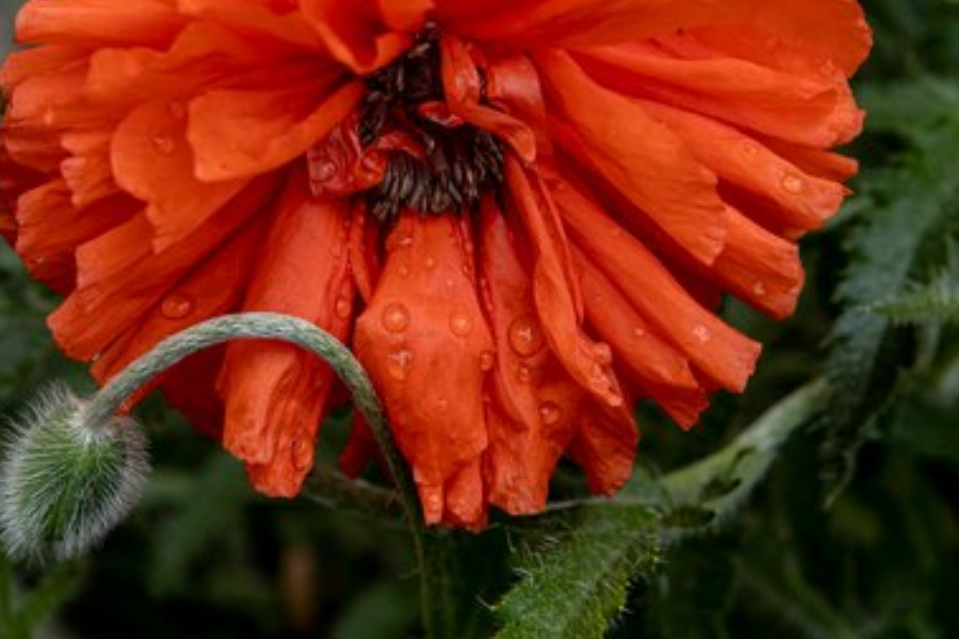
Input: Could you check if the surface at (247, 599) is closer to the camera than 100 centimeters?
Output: Yes.
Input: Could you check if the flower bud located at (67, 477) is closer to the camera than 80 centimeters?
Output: Yes.
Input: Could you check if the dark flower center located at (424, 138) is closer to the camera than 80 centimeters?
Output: Yes.
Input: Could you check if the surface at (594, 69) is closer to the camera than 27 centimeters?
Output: No.
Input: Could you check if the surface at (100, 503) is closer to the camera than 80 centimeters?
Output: Yes.
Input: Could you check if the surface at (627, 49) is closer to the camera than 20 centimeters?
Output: No.
